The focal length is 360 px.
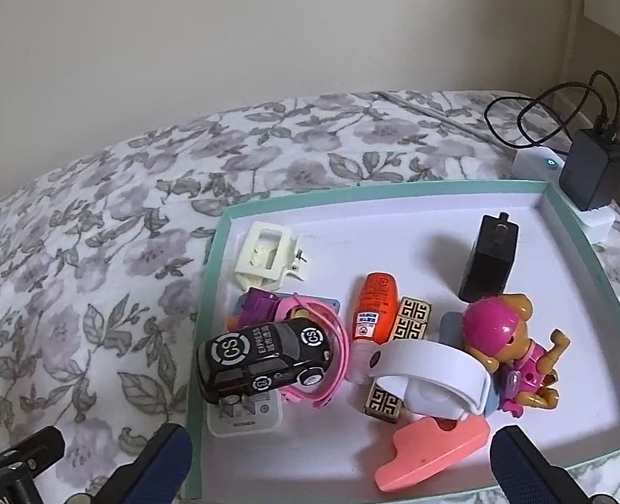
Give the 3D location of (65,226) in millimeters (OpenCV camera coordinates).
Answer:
(-337, -52, 419)

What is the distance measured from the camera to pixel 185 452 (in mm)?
93

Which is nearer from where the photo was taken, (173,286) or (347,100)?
(173,286)

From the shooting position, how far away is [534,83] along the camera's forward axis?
480mm

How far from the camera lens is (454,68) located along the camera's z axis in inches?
19.21

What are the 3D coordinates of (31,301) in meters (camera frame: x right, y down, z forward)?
(-0.338, 0.040, 0.338)

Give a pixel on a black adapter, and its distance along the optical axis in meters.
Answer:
[488, 260], 0.205 meters

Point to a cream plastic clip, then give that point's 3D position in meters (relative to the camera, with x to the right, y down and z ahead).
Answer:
(267,254), at (-0.031, 0.001, 0.266)

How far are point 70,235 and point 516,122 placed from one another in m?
0.590

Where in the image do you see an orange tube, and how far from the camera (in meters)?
[377,304], 0.226 meters

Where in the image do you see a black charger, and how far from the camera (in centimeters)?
[596,172], 21.9 centimeters

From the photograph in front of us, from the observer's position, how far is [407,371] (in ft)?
0.512

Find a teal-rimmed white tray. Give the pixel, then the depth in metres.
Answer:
[619,313], 0.184 metres

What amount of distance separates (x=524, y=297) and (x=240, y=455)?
0.194 m

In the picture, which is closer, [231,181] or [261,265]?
[261,265]

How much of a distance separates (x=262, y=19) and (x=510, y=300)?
49.7 centimetres

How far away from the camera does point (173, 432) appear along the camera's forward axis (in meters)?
0.091

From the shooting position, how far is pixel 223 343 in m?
0.170

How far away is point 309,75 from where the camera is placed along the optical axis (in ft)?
1.672

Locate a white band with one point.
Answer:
(434,371)

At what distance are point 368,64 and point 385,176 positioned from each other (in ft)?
0.852

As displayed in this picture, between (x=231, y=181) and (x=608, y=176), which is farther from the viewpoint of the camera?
(x=231, y=181)

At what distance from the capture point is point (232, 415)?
0.563ft
